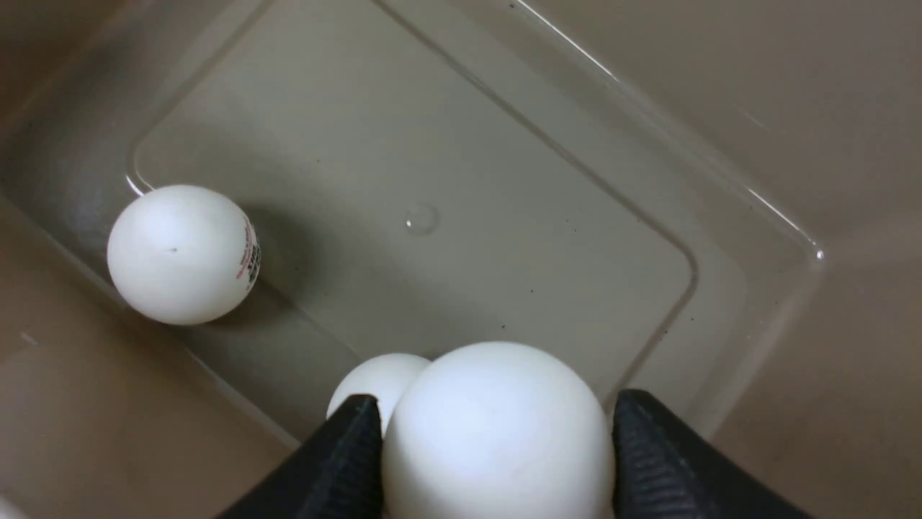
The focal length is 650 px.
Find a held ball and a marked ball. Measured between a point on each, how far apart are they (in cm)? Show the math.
Held ball: at (498, 433), depth ≈ 9.8 cm
Marked ball: at (180, 251), depth ≈ 17.7 cm
Offset across the image ≈ 8.8 cm
Depth offset = 17.7 - 9.8 = 7.9 cm
Distance = sqrt(offset across the image^2 + depth offset^2) = sqrt(8.8^2 + 7.9^2) = 11.8 cm
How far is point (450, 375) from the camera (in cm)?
10.7
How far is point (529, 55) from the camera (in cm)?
22.8
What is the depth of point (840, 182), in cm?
21.0
